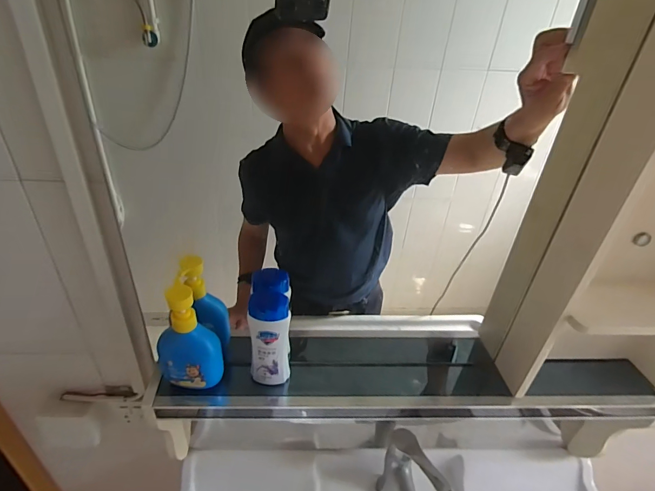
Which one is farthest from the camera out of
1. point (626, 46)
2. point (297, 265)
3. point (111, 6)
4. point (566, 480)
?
point (111, 6)

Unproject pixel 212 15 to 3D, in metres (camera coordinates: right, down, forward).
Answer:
(-0.431, -0.857, 1.423)

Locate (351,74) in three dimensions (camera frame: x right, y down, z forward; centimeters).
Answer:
(9.7, -70.9, 161.0)

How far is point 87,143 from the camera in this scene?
0.42 m

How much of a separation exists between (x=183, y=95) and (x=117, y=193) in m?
0.53

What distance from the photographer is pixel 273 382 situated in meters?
0.55

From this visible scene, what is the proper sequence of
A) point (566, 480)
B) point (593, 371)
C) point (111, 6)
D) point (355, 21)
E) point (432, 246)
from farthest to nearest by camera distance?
point (432, 246) → point (355, 21) → point (111, 6) → point (566, 480) → point (593, 371)

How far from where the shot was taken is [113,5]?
4.229 feet

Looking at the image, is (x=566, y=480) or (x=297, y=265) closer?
(x=566, y=480)

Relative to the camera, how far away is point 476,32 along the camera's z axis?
5.181 feet

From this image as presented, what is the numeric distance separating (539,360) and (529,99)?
386mm

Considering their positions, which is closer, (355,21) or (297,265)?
(297,265)

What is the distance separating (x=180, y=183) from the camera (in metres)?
1.69

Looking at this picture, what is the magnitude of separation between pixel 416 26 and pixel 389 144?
0.89m

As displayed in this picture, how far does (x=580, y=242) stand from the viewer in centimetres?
45.8

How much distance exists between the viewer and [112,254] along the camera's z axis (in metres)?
0.49

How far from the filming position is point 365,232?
100.9 cm

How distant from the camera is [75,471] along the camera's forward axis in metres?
0.78

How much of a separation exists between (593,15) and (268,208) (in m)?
0.77

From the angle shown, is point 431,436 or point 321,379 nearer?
point 431,436

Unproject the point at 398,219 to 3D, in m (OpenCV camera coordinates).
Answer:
(0.349, -0.127, 1.904)

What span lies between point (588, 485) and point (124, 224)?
183.9 cm

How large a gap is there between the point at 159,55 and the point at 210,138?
0.36 m
